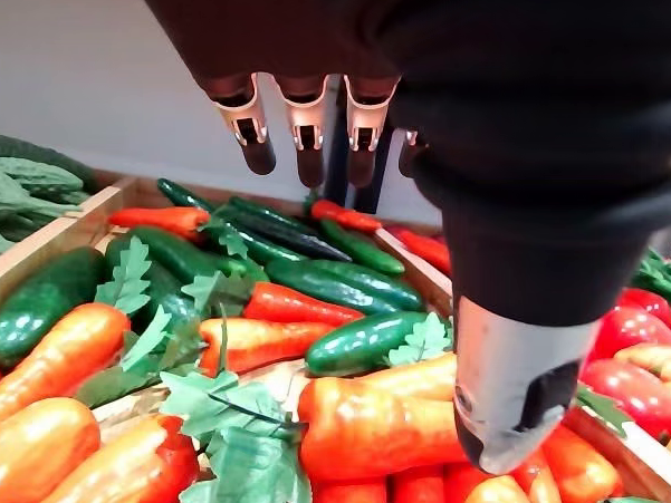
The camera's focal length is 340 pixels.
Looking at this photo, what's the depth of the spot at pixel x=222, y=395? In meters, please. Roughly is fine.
Its depth is about 0.16 meters.
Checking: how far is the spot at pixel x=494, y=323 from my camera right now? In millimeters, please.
70 millimeters.
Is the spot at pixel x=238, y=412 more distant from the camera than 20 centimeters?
no
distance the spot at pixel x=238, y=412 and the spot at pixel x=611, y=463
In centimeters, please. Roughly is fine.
The distance is about 21 centimeters.
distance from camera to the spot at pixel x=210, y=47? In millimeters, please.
Roughly 81 millimeters from the viewpoint.
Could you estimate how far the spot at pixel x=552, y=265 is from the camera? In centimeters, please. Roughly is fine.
Roughly 6 centimeters.
